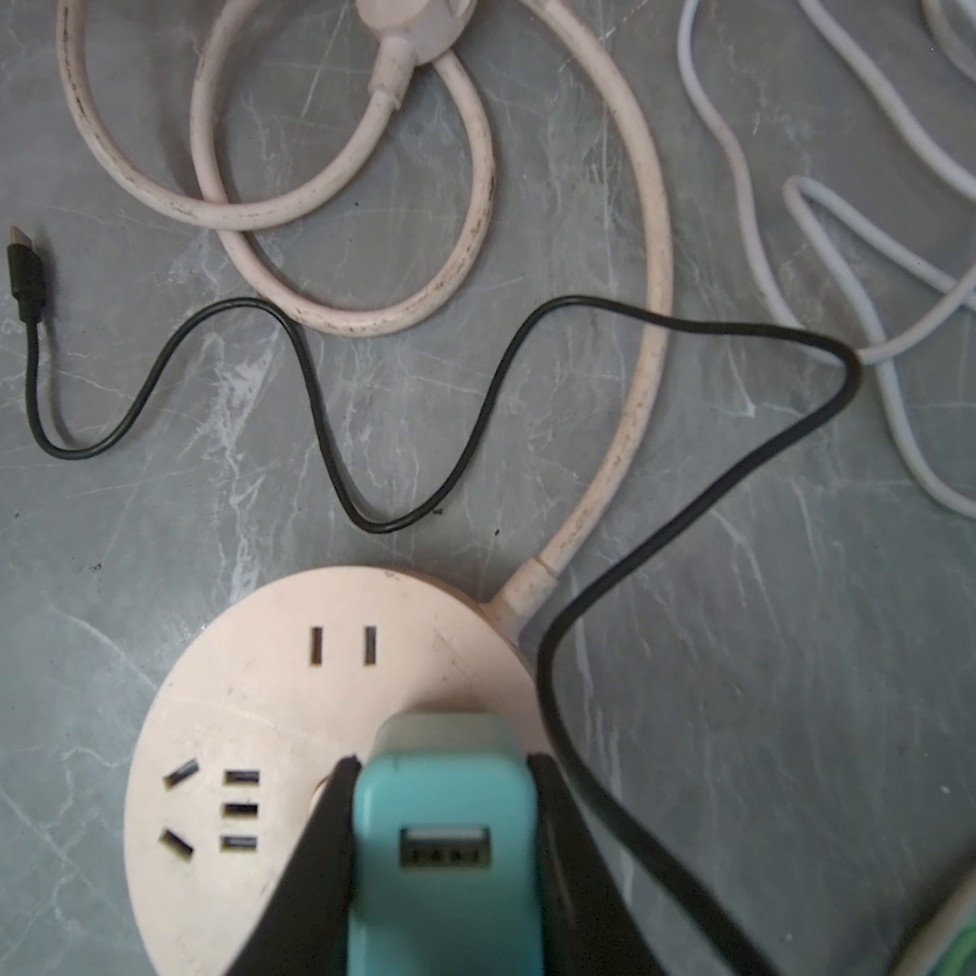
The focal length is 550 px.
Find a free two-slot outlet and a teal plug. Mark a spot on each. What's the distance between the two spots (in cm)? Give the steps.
Free two-slot outlet: pixel (342, 645), depth ≈ 12.5 cm
Teal plug: pixel (442, 852), depth ≈ 7.5 cm
Gap in the image plane ≈ 2.6 cm
Depth gap = 12.5 − 7.5 = 5.0 cm
Distance = √(gap in the image plane² + depth gap²) = √(2.6² + 5.0²) = 5.6 cm
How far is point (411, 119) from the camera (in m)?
0.181
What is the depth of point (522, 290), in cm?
16.8
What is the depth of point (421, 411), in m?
0.164
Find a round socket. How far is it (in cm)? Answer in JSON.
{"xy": [277, 702], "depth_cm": 12.4}
